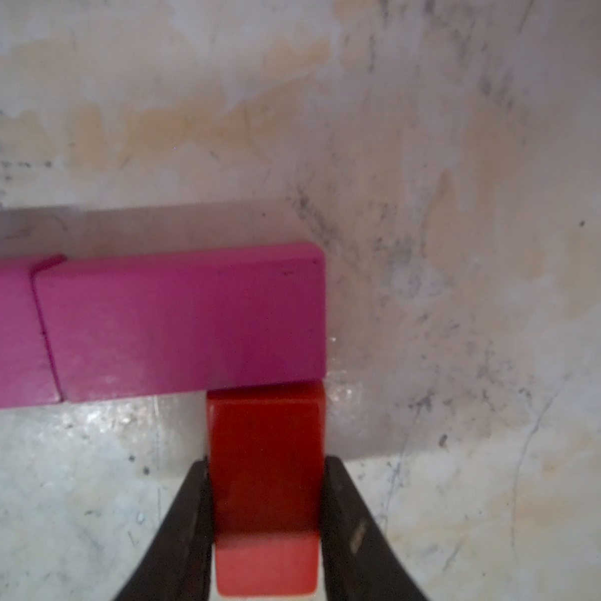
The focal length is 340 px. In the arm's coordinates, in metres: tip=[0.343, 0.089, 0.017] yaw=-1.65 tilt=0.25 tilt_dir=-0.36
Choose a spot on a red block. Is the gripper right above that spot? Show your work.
Red block: pixel (265, 422)
Spot straight below the gripper: (263, 488)
Error right in the picture ≈ -0.001 m
Error up in the picture ≈ 0.025 m
Picture right, in the arm's axes = (cos(yaw), sin(yaw)) = (cos(-1.65), sin(-1.65)) = (-0.079, -0.997)
Picture up, in the arm's axes = (-sin(yaw), cos(yaw)) = (0.997, -0.079)
Move = error right × picture right + error up × picture up = -0.001 × (-0.079, -0.997) + 0.025 × (0.997, -0.079) = (0.025, -0.001) m
New position = tip + move = (0.343, 0.089) + (0.025, -0.001) = (0.368, 0.088) m
Distance to move = √(0.025² + (-0.001)²) = 0.025 m
Lined up (within 0.02 m)? 0.025 ≥ 0.02, so no
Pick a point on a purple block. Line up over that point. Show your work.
Purple block: pixel (205, 320)
Spot straight below the gripper: (263, 488)
Error right in the picture ≈ -0.014 m
Error up in the picture ≈ 0.049 m
Picture right, in the arm's axes = (cos(yaw), sin(yaw)) = (cos(-1.65), sin(-1.65)) = (-0.079, -0.997)
Picture up, in the arm's axes = (-sin(yaw), cos(yaw)) = (0.997, -0.079)
Move = error right × picture right + error up × picture up = -0.014 × (-0.079, -0.997) + 0.049 × (0.997, -0.079) = (0.050, 0.010) m
New position = tip + move = (0.343, 0.089) + (0.050, 0.010) = (0.393, 0.099) m
Distance to move = √(0.050² + 0.010²) = 0.051 m
Lined up to begin with (within 0.02 m)? 0.051 ≥ 0.02, so no
